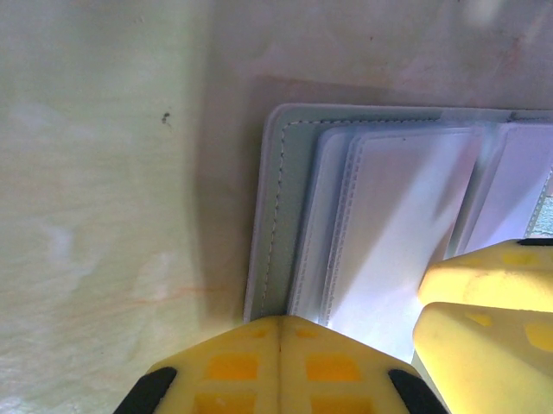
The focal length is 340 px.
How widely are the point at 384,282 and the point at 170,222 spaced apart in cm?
7.1

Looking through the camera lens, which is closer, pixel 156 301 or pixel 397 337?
pixel 156 301

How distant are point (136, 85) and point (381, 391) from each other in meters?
0.066

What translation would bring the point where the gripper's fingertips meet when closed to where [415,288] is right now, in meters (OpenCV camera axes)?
(0.049, 0.000, 0.026)

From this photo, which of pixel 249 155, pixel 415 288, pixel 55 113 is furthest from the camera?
pixel 415 288

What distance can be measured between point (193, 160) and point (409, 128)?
2.20 inches

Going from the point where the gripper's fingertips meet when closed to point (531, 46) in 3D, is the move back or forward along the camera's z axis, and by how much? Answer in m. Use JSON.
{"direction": "forward", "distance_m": 0.023}

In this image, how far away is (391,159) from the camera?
0.085 metres

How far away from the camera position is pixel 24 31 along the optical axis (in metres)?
0.047

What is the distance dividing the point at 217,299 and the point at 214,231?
19 mm

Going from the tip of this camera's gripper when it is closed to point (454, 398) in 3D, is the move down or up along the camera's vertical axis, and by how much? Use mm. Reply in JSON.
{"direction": "down", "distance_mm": 19}

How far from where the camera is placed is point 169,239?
70mm

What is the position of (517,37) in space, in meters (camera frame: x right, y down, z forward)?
(0.080, -0.056, 0.111)

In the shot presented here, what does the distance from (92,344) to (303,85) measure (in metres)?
0.071

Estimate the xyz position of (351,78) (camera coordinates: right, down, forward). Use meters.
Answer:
(0.018, -0.030, 0.080)

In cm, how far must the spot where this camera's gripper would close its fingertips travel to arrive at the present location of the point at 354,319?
2.8

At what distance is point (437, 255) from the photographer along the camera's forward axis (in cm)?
12.1

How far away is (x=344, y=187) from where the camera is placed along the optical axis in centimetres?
8.2

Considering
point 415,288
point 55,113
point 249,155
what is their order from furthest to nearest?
point 415,288 > point 249,155 > point 55,113

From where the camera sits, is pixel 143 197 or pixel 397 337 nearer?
pixel 143 197

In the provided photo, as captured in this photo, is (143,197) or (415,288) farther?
(415,288)

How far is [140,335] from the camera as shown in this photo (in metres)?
0.075

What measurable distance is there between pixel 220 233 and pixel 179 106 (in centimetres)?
2.9

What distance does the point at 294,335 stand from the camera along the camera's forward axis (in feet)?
0.254

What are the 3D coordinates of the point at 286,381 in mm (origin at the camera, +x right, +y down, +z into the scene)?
(2, 31, 60)

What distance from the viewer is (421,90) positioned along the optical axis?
0.095 meters

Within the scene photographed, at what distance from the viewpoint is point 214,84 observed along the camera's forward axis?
63 mm
